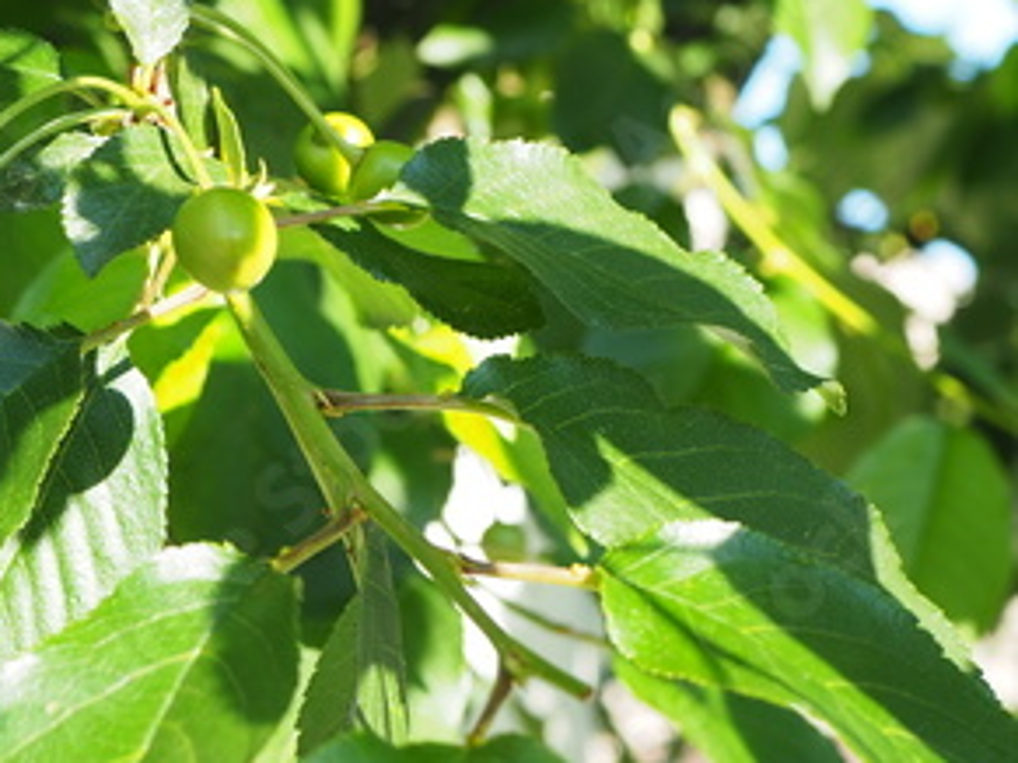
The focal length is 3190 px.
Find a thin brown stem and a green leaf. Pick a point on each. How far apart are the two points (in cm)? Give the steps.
Thin brown stem: pixel (407, 404), depth: about 34.9 cm
Green leaf: pixel (47, 561), depth: about 35.1 cm
Offset across the image: about 4.3 cm
Depth offset = 35.1 - 34.9 = 0.2 cm
Total distance = sqrt(offset across the image^2 + depth offset^2) = sqrt(4.3^2 + 0.2^2) = 4.3 cm
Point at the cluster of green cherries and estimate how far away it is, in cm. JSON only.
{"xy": [201, 225], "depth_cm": 33.2}
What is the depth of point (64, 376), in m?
0.351
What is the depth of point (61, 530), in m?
0.352
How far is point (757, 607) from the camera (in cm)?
32.7
